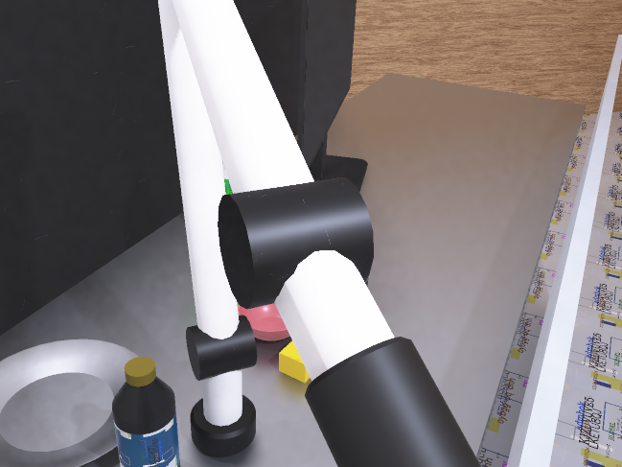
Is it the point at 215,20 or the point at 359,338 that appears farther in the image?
the point at 215,20

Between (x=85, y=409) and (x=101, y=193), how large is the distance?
81.6cm

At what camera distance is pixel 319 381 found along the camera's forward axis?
284mm

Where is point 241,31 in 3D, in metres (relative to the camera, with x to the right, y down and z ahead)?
(-0.047, -0.139, 0.438)

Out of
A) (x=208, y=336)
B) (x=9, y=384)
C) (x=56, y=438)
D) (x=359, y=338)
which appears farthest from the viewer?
(x=9, y=384)

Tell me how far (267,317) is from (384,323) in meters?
0.675

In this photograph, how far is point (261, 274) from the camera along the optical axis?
11.65 inches

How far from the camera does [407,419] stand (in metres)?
0.269

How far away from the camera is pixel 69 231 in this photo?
144.8 centimetres

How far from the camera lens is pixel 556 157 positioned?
159.1 centimetres

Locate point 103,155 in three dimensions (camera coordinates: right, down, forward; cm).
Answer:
(-48.2, -18.0, 148.5)

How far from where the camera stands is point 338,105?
145.8cm

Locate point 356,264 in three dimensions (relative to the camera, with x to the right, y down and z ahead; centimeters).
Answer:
(2.2, 1.5, 31.7)

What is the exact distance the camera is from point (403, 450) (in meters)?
0.264

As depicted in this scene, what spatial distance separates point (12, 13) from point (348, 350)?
114.3cm

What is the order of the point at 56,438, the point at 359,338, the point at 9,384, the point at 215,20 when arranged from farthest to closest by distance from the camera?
1. the point at 9,384
2. the point at 56,438
3. the point at 215,20
4. the point at 359,338

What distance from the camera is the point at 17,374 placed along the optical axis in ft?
2.720

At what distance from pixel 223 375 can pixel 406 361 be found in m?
0.447

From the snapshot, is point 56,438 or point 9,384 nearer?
point 56,438

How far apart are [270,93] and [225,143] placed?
49 mm

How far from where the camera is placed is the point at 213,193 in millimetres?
643

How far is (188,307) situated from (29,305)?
0.586 metres
